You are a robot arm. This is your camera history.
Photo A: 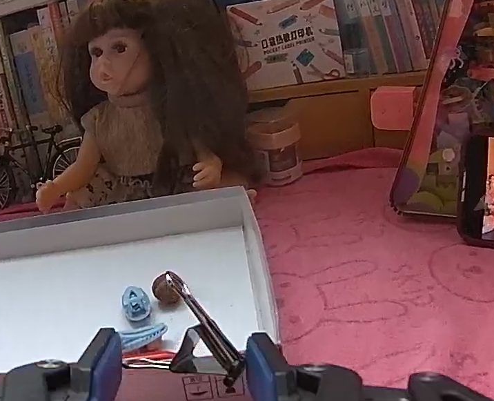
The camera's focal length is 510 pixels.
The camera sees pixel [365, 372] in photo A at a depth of 23.9 cm.
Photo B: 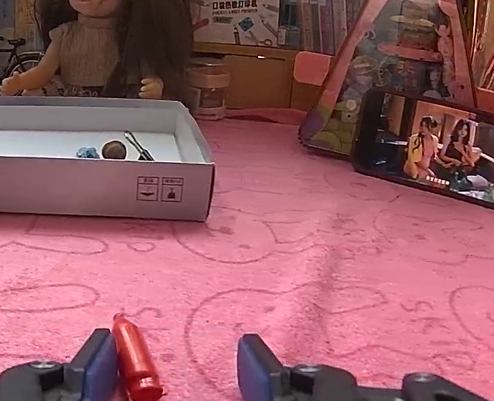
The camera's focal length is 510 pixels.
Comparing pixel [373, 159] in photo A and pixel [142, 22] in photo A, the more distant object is pixel [373, 159] in photo A.
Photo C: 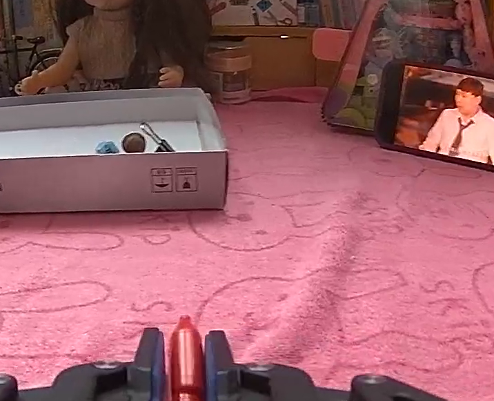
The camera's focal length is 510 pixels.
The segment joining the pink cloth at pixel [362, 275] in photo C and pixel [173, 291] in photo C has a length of 8.8 cm.
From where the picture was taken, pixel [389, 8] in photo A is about 54.2 cm away.
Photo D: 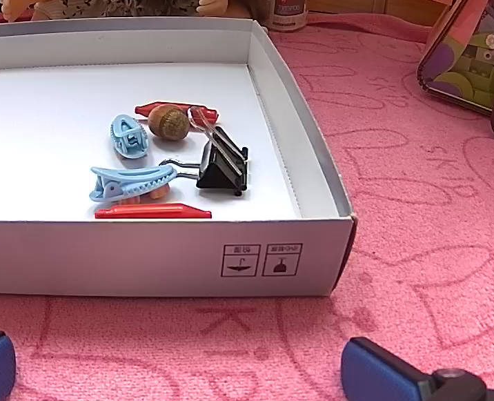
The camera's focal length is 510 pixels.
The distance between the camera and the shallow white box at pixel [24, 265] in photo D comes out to 15.9 cm.
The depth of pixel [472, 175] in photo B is 42.0 cm.
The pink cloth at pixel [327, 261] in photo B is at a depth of 27.4 cm.
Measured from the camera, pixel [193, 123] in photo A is 46.5 cm away.
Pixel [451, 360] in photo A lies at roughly 23.6 cm from the camera.
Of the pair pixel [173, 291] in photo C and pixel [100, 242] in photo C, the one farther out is pixel [100, 242] in photo C.
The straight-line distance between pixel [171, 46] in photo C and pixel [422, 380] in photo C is 45.9 cm.
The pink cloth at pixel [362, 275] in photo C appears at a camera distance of 23.8 cm.
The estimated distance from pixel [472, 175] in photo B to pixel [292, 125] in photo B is 27.4 cm.
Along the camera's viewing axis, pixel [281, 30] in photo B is 65.2 cm out.
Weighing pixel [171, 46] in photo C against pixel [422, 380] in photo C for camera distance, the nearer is pixel [422, 380] in photo C.
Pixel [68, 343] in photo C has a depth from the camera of 18.1 cm.
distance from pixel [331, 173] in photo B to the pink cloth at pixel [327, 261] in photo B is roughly 18.4 cm
